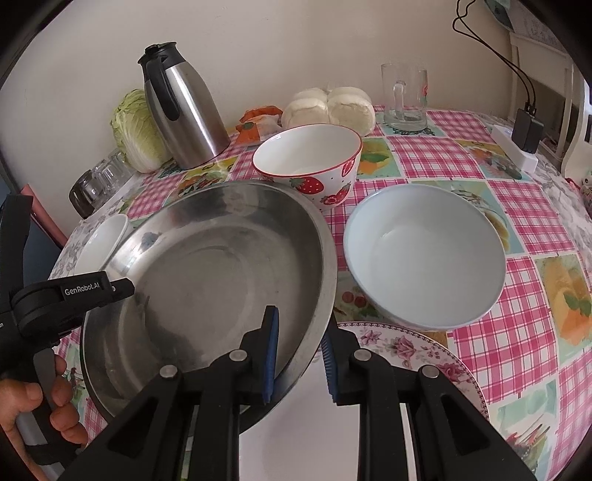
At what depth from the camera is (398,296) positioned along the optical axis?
13.8cm

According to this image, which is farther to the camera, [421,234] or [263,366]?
[421,234]

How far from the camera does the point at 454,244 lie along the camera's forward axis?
5.61 inches

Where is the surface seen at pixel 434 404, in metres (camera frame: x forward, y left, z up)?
(0.048, -0.043, -0.046)

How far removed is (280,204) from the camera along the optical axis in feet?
0.599

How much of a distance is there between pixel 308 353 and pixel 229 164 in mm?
353

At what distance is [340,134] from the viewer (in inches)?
8.97

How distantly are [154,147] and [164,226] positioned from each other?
32.6 centimetres

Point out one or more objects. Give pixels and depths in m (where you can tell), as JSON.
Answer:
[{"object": "glass mug", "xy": [405, 96]}, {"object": "steel thermos jug", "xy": [185, 111], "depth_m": 0.314}, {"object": "power strip", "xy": [515, 150]}, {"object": "floral plate", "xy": [414, 352], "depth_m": 0.118}, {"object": "pale blue bowl", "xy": [426, 255], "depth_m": 0.150}, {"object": "wide steel bowl", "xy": [207, 281], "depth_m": 0.180}]

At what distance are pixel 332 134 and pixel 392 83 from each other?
0.174 metres

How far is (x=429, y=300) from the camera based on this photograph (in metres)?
0.129

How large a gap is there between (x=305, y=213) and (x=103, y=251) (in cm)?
31.1

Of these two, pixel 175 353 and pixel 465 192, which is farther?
pixel 465 192

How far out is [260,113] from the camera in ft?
1.312

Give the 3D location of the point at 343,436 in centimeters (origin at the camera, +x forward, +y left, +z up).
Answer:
(10.8, -3.1, -11.5)

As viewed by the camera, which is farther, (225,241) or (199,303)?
(225,241)

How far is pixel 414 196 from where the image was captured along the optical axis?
156 millimetres

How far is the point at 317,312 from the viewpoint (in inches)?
4.15
